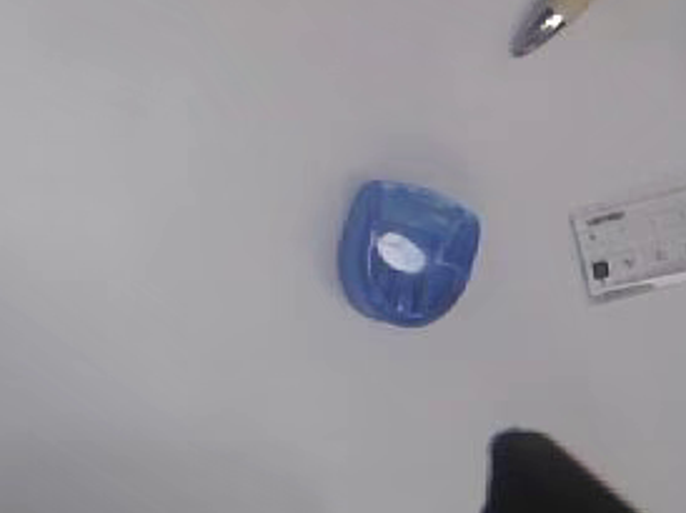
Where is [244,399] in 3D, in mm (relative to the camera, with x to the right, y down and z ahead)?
(-29, 42, 364)

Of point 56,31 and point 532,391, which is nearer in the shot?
point 56,31

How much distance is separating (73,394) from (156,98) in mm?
88

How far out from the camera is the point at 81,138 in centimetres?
34.3

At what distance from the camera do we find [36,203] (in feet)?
1.113

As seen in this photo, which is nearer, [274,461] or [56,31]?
[56,31]

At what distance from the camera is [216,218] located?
358 mm

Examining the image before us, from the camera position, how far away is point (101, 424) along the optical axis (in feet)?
1.145

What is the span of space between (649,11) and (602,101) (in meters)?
0.033

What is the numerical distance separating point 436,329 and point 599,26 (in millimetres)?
109

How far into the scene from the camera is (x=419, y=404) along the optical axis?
1.258ft

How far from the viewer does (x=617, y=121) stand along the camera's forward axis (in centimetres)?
40.2

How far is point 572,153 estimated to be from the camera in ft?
1.302

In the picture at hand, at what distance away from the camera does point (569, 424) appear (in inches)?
15.80

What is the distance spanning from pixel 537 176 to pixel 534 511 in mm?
294

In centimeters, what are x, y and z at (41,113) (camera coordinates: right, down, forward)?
(-8.5, -4.0, 33.8)

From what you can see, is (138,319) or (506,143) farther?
(506,143)

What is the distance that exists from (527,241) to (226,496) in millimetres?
122

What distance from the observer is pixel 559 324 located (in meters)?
0.399

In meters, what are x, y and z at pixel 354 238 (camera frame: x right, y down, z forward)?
(0.003, -0.005, 0.361)

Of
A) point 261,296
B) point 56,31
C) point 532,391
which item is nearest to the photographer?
point 56,31

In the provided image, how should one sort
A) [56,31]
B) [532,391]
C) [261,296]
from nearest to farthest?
1. [56,31]
2. [261,296]
3. [532,391]
